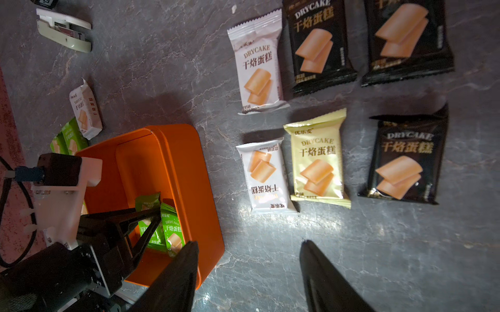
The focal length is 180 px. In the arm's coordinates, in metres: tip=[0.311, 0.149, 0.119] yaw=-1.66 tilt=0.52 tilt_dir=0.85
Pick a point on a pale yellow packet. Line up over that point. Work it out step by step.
Pale yellow packet: pixel (316, 147)
Going straight down, the gripper lands at: (287, 190)
Gap right in the image ≈ 0.026 m
Gap up in the image ≈ 0.044 m
Image right, in the arm's axes = (cos(yaw), sin(yaw)) = (cos(-1.66), sin(-1.66)) = (-0.089, -0.996)
Image up, in the arm's axes = (-sin(yaw), cos(yaw)) = (0.996, -0.089)
Move = gap right · image right + gap up · image up = 0.026 · (-0.089, -0.996) + 0.044 · (0.996, -0.089) = (0.042, -0.030) m
New position = tip + move = (0.311, 0.149) + (0.042, -0.030) = (0.353, 0.119) m
Distance to move = √(0.042² + (-0.030)²) = 0.052 m
Lined up before the move (within 0.02 m)? 0.052 ≥ 0.02, so no
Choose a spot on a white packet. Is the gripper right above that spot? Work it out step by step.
White packet: pixel (261, 155)
Going straight down, the gripper lands at: (287, 190)
Gap right in the image ≈ -0.028 m
Gap up in the image ≈ 0.033 m
Image right, in the arm's axes = (cos(yaw), sin(yaw)) = (cos(-1.66), sin(-1.66)) = (-0.089, -0.996)
Image up, in the arm's axes = (-sin(yaw), cos(yaw)) = (0.996, -0.089)
Move = gap right · image right + gap up · image up = -0.028 · (-0.089, -0.996) + 0.033 · (0.996, -0.089) = (0.035, 0.025) m
New position = tip + move = (0.311, 0.149) + (0.035, 0.025) = (0.346, 0.174) m
Distance to move = √(0.035² + 0.025²) = 0.043 m
Lined up (within 0.02 m)? 0.043 ≥ 0.02, so no
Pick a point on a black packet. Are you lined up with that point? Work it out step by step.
Black packet: pixel (429, 60)
Going straight down, the gripper lands at: (287, 190)
Gap right in the image ≈ 0.097 m
Gap up in the image ≈ 0.107 m
Image right, in the arm's axes = (cos(yaw), sin(yaw)) = (cos(-1.66), sin(-1.66)) = (-0.089, -0.996)
Image up, in the arm's axes = (-sin(yaw), cos(yaw)) = (0.996, -0.089)
Move = gap right · image right + gap up · image up = 0.097 · (-0.089, -0.996) + 0.107 · (0.996, -0.089) = (0.098, -0.106) m
New position = tip + move = (0.311, 0.149) + (0.098, -0.106) = (0.409, 0.043) m
Distance to move = √(0.098² + (-0.106)²) = 0.144 m
Lined up (within 0.02 m)? 0.144 ≥ 0.02, so no
